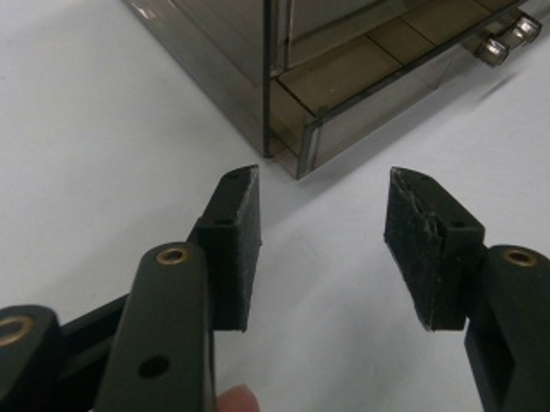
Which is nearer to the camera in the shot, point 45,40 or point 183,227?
point 183,227

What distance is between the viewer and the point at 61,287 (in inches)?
4.72

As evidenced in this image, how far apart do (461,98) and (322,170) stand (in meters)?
0.08

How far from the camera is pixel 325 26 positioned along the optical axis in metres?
0.11

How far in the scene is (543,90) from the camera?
6.65 inches

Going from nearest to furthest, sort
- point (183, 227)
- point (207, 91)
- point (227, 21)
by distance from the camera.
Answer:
1. point (227, 21)
2. point (183, 227)
3. point (207, 91)

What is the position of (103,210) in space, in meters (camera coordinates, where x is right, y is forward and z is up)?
(-0.059, 0.133, -0.001)

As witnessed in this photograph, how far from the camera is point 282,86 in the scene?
114mm

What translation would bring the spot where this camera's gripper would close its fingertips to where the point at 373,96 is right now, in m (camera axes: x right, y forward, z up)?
(0.020, 0.012, 0.031)

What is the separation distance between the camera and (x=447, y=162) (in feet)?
0.48

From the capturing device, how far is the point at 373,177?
5.61 inches

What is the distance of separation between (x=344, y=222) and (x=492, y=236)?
5.5cm

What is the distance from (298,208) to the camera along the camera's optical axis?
13.5 centimetres

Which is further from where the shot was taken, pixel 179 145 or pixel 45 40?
pixel 45 40

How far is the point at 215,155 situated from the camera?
0.14 meters

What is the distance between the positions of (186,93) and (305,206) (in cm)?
7.2

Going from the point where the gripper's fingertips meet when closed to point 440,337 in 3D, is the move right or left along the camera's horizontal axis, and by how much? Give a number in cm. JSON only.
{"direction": "right", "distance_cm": 4.1}

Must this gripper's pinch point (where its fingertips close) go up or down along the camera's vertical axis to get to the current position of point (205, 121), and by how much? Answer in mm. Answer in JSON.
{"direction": "up", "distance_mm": 30}

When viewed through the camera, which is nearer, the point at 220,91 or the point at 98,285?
the point at 98,285

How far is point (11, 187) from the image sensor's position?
0.14m

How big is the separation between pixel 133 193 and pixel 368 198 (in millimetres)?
86

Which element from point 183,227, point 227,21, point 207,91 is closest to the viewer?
point 227,21

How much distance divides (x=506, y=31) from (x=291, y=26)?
117 millimetres

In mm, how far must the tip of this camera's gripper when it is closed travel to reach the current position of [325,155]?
35

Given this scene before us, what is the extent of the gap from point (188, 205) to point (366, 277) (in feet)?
0.22

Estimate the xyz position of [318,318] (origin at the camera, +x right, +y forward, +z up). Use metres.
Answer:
(0.014, 0.117, -0.036)

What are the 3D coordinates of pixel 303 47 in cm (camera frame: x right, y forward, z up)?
(0.8, 10.8, 4.6)
